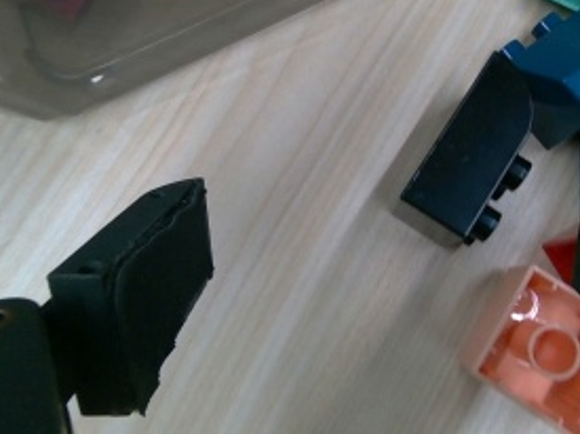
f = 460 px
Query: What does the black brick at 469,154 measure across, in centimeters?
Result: roughly 2.5 cm
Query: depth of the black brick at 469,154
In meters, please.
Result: That's 0.117 m.
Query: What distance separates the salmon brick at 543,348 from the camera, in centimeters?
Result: Roughly 11.7 cm.
